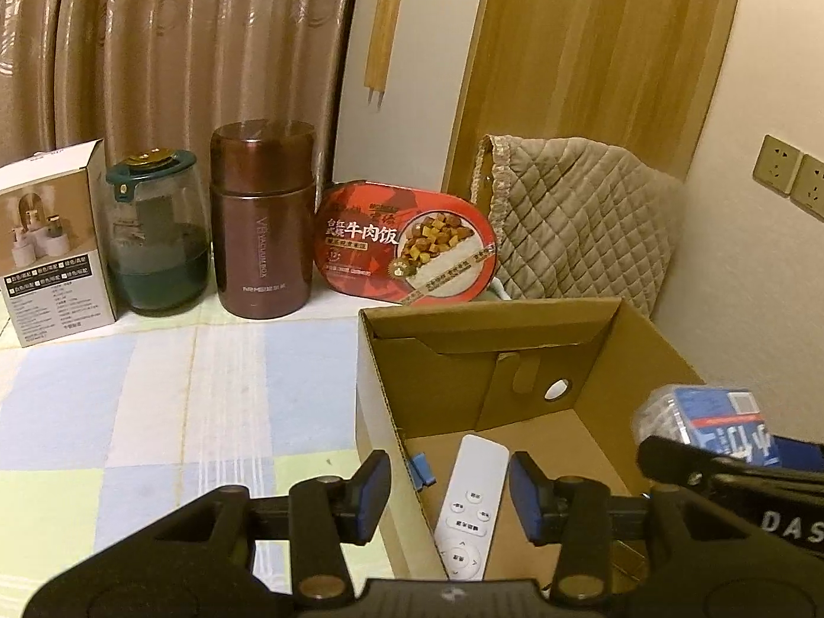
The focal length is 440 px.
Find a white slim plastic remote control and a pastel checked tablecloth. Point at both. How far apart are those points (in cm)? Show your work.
White slim plastic remote control: pixel (472, 507), depth: about 29.3 cm
Pastel checked tablecloth: pixel (139, 404), depth: about 31.7 cm
Difference in the image plane: about 29.6 cm
Depth difference = 31.7 - 29.3 = 2.4 cm
Total distance = sqrt(difference in the image plane^2 + depth difference^2) = sqrt(29.6^2 + 2.4^2) = 29.7 cm
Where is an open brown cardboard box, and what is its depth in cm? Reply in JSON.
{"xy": [642, 356], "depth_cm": 32.4}
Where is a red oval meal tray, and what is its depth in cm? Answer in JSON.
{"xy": [408, 244], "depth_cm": 47.3}
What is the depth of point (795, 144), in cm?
50.9
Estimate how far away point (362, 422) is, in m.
0.284
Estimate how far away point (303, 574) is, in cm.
6.3
